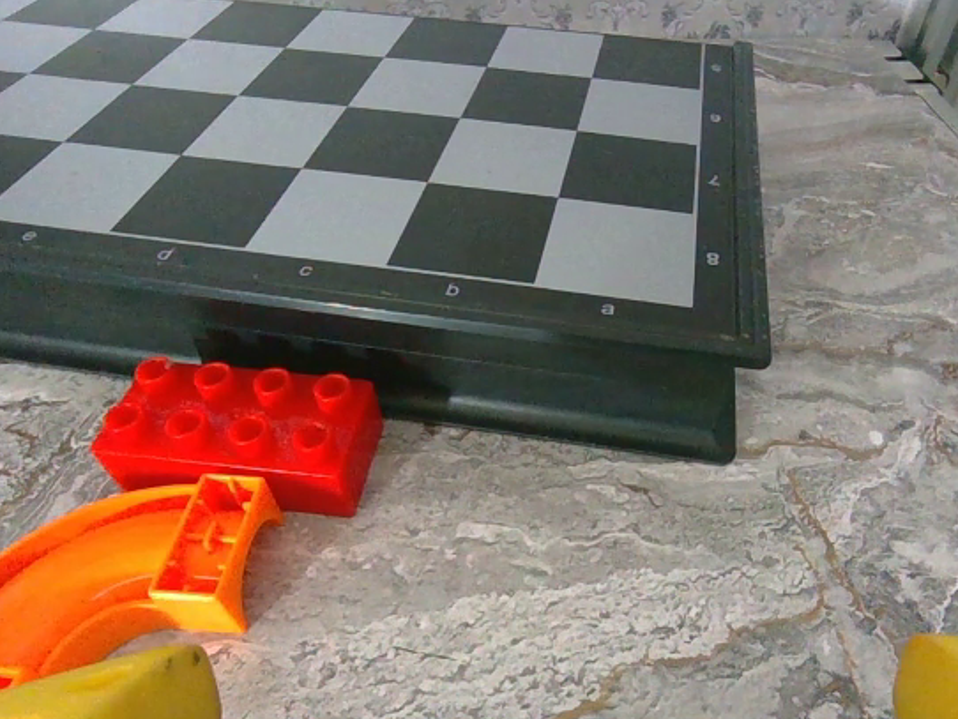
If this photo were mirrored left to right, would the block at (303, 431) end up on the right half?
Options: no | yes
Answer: yes
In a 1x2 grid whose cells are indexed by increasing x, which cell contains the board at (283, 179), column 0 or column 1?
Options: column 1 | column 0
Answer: column 0
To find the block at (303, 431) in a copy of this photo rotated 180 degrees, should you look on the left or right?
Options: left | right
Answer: right
